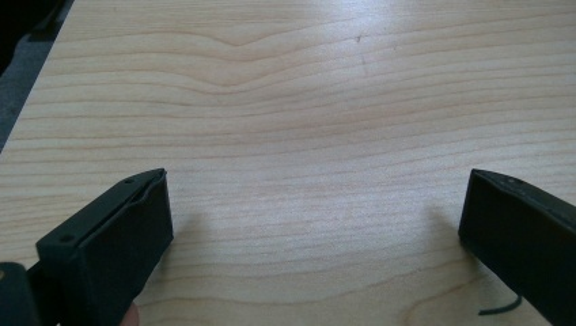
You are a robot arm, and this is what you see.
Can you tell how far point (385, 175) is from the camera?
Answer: ~4.8 inches.
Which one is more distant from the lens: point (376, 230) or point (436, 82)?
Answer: Point (436, 82).
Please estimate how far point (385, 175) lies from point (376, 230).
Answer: ~0.9 inches.
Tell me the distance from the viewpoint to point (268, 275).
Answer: ~4.2 inches.
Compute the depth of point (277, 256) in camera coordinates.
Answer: ~4.3 inches.
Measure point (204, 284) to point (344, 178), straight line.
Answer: ~2.7 inches.
